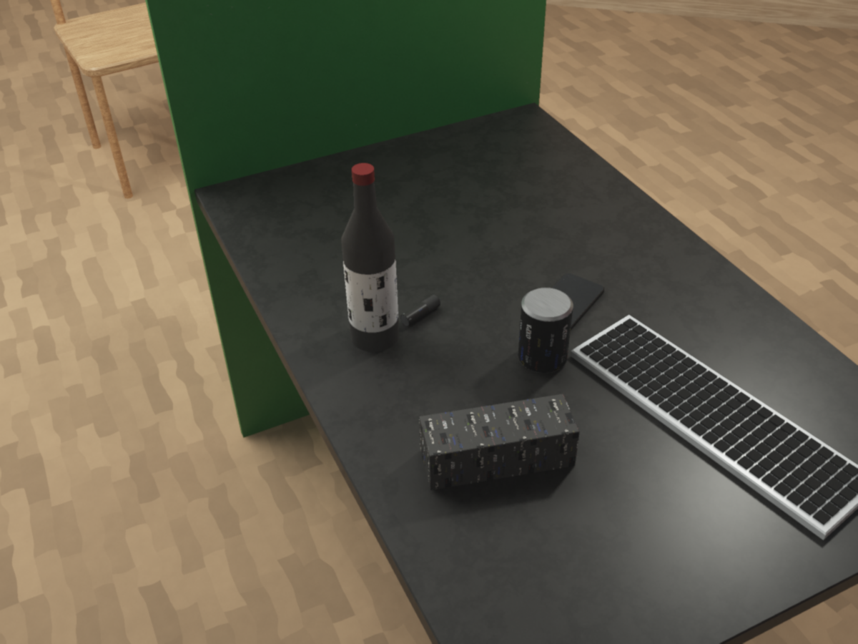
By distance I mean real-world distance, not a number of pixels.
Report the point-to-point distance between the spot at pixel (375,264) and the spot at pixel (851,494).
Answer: roughly 0.70 metres
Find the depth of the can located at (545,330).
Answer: roughly 1.30 metres
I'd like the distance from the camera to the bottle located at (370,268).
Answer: roughly 1.30 metres
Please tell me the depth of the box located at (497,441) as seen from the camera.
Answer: roughly 1.17 metres
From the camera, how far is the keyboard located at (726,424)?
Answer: roughly 1.26 metres
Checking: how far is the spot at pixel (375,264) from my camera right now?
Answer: roughly 1.29 metres
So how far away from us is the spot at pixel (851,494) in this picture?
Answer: roughly 1.16 metres
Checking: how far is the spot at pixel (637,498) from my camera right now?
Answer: roughly 1.18 metres
